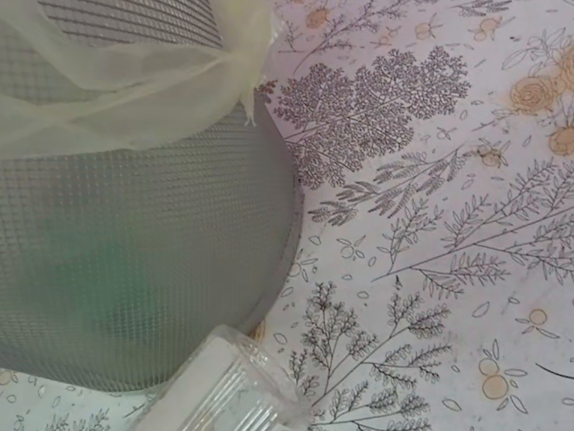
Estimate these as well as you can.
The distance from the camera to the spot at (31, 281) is 8.6 inches.
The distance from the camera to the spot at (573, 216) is 12.3 inches.
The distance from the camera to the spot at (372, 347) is 12.8 inches.
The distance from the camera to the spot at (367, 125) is 15.4 inches.
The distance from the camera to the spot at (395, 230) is 13.8 inches.
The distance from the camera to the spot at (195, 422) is 10.8 inches.
